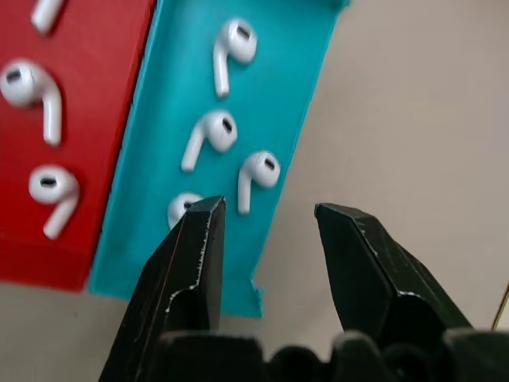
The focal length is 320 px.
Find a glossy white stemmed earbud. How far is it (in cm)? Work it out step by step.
Location: (52, 185)
Edges: (45, 165), (66, 223)
Span in the image = √((66 - 45)² + (223 - 165)²) = 62 px
Real span ≈ 2.6 cm
Distance from the camera = focal length · real span / span in the image = 320 · 2.6 / 62 = 13.4 cm
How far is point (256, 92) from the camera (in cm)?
14.5
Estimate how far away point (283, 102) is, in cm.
14.9
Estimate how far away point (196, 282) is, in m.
0.061
